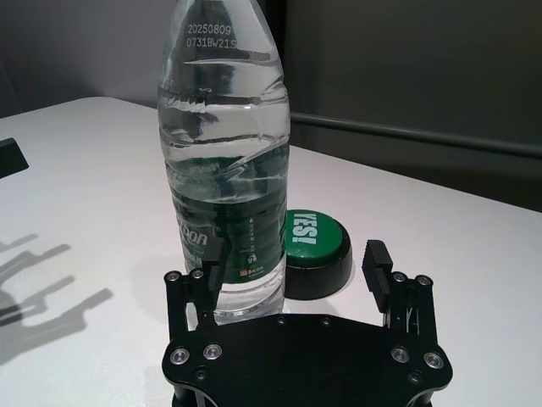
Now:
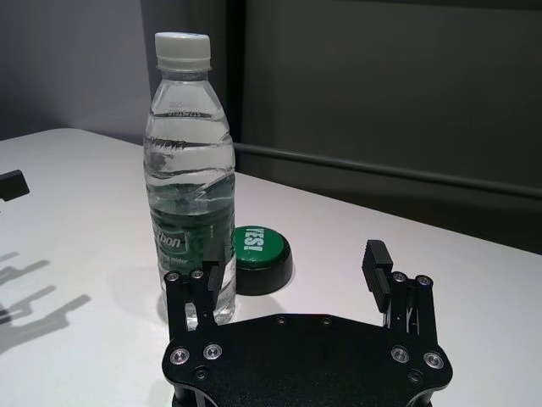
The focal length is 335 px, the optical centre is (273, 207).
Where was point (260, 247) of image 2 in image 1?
[313, 238]
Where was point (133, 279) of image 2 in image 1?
[160, 270]
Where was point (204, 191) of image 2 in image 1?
[241, 167]
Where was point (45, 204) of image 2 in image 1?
[71, 180]
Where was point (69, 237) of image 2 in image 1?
[92, 218]
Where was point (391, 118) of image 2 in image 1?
[457, 78]
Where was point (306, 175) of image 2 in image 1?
[352, 147]
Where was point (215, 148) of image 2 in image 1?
[258, 105]
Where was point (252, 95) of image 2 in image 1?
[295, 57]
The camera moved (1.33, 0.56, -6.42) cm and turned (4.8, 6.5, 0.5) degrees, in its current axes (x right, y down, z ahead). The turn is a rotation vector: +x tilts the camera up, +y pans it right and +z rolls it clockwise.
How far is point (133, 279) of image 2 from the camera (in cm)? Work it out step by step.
Same point in image 1: (160, 270)
Lens distortion: small
Without the rotation = (160, 270) rotated by (-4.8, -6.5, -0.5) degrees = (114, 305)
Shift in y = 305 - 279 = 26 px
Pixels from centre = 305 - 207 = 98 px
Depth = (focal length × move down - pixels from centre × move ahead) / shift = (335 × 0.56 - 98 × (-6.42)) / 26 = (187.6 - (-629.16)) / 26 = 816.76 / 26 = 31.4 cm
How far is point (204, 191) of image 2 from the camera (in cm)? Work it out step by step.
Same point in image 1: (241, 167)
Lens distortion: small
Without the rotation = (241, 167) rotated by (-4.8, -6.5, -0.5) degrees = (202, 195)
Shift in y = 195 - 191 = 4 px, too small to triangulate
Depth ≈ 20.2 cm
